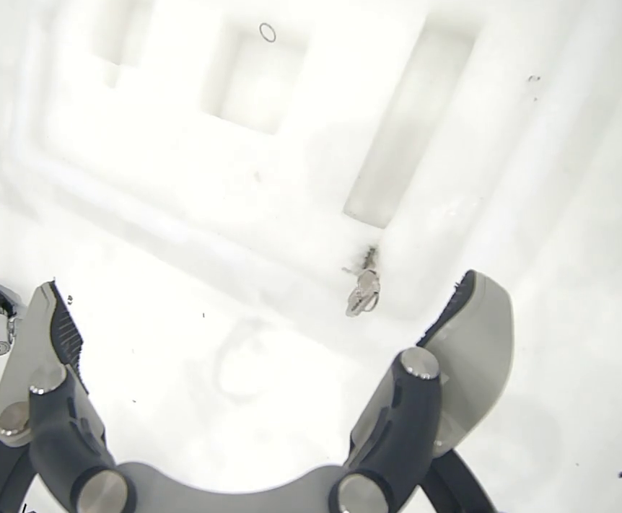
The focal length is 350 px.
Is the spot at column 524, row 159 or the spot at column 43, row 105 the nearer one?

spot at column 524, row 159

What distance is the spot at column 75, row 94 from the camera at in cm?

19.6

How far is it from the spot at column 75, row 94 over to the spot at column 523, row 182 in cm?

25.4

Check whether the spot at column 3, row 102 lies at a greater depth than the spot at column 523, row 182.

Yes.

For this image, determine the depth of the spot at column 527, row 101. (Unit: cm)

15.8

